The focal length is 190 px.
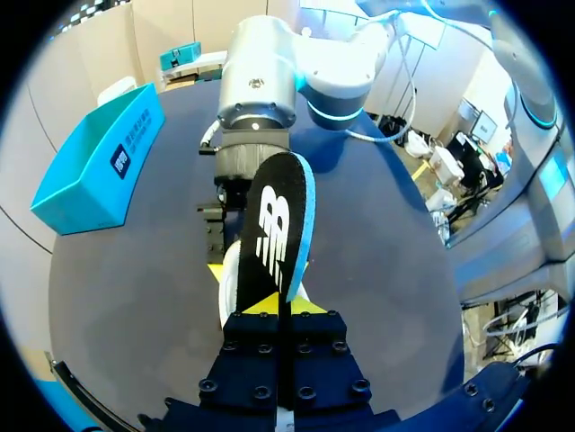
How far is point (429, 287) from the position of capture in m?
0.260

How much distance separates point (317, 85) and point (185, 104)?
1.688ft

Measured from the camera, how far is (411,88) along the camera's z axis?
4.697ft

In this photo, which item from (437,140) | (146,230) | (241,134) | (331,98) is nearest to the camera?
(241,134)

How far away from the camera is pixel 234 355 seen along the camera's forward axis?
6.2 centimetres

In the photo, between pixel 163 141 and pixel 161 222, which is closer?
pixel 161 222

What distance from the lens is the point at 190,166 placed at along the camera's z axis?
0.343m

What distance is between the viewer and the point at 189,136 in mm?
392

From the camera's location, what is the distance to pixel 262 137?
0.561ft

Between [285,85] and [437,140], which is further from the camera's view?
[437,140]

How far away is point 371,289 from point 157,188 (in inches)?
16.71

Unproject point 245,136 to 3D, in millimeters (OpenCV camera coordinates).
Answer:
(-39, -82, 169)

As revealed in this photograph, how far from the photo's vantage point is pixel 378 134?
46.0 centimetres

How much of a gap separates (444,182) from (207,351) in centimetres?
238.0

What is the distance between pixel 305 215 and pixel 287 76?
0.184 m

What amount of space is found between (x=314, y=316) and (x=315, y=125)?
0.465 meters

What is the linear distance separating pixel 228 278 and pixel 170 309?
147 millimetres

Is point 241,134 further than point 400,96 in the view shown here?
No

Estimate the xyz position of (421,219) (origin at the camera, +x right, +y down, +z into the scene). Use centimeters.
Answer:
(29.2, -0.3, 33.2)

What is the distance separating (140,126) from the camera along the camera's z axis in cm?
30.6

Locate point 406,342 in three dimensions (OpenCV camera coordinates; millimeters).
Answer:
(196, 197, 214)

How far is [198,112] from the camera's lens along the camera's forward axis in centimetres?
45.3

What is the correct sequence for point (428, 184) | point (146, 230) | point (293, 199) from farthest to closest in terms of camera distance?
point (428, 184) → point (146, 230) → point (293, 199)
